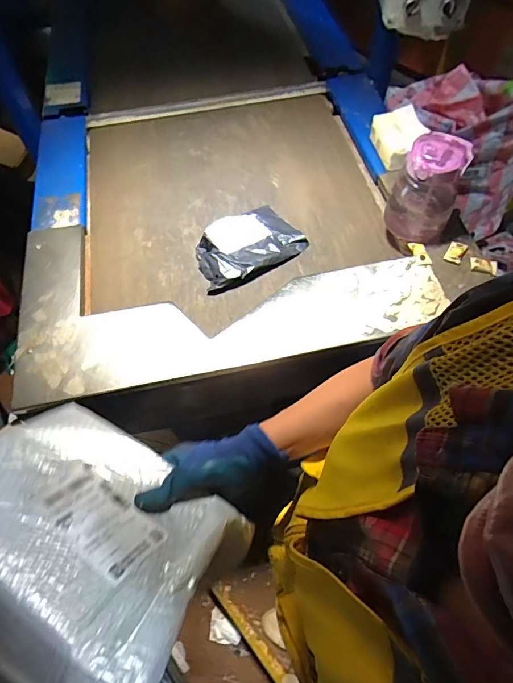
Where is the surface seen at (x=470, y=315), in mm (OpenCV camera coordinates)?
(151, -19, 294)

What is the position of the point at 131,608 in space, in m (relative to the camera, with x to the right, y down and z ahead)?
(-0.107, 0.228, 0.354)

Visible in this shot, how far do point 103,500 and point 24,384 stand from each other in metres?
0.33

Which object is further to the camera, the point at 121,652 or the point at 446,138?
the point at 446,138

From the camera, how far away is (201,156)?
39.15 inches

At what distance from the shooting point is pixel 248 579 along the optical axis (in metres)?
1.29

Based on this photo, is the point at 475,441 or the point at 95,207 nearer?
the point at 475,441

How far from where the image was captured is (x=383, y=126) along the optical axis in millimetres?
911

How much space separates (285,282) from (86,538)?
1.828ft

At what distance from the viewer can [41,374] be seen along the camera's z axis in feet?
2.22

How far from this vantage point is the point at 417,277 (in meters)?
0.76

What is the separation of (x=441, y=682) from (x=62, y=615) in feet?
0.95

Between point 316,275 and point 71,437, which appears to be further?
point 316,275

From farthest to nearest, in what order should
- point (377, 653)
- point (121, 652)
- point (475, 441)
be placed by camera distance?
point (121, 652) → point (377, 653) → point (475, 441)

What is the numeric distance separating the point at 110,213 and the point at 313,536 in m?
0.78

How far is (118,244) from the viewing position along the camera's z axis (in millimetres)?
861

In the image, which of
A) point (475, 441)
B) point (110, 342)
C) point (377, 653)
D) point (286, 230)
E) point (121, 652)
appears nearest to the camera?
point (475, 441)

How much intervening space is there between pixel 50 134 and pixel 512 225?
2.01m

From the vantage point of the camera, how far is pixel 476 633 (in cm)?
20.2

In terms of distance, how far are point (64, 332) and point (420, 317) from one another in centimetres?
61.1

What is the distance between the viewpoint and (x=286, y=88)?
3.642 ft

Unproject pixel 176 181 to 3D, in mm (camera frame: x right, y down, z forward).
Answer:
(-186, -372, 967)

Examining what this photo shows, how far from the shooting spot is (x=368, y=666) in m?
0.26
